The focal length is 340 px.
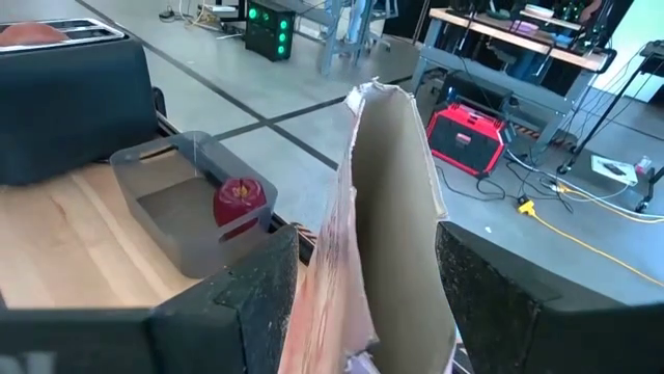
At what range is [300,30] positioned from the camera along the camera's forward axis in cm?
358.5

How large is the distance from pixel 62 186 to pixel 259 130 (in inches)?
74.28

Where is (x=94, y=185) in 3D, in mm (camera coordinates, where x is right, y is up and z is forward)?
(-351, 1, 497)

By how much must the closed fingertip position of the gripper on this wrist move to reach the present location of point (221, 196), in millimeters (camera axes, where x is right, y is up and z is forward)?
(-145, 5, 306)

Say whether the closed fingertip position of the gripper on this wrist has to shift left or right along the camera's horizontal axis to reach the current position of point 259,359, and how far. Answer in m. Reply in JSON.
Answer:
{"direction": "left", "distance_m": 0.025}

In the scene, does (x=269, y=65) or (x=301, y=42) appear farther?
(x=301, y=42)

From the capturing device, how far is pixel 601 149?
2.88m

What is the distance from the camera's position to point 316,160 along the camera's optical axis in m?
2.16

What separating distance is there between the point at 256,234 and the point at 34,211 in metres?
0.30

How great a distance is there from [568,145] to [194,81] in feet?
10.60

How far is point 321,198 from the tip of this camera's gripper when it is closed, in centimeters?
175.8

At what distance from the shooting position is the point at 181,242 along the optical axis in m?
0.36

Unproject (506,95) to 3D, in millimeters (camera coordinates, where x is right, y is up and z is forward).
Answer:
(1270, 655, 2413)

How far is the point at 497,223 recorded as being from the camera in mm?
1977

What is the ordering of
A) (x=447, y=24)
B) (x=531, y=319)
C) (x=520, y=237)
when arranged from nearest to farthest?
(x=531, y=319) < (x=520, y=237) < (x=447, y=24)

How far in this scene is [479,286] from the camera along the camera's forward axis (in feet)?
0.26

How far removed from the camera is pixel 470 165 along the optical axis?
2.31 metres

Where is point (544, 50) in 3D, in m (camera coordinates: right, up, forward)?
(1.458, 0.924, 2.277)

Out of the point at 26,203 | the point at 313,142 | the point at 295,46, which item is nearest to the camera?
the point at 26,203

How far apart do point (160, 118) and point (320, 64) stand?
126.40 inches

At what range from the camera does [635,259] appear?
6.368ft

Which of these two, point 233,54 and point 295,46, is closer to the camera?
point 233,54

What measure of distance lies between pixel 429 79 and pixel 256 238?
9.723 ft

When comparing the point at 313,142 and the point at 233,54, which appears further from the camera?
the point at 233,54

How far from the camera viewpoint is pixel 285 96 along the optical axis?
9.287 feet

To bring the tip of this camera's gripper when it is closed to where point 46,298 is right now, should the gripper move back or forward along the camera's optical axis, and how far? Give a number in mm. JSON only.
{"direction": "forward", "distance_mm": 244}

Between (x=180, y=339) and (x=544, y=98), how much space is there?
114.61 inches
